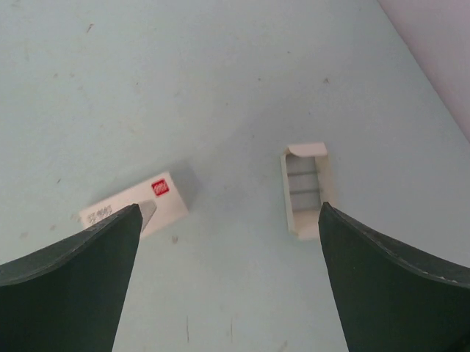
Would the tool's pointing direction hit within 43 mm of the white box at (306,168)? Nope.
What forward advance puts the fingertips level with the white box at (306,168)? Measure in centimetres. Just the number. 6.7
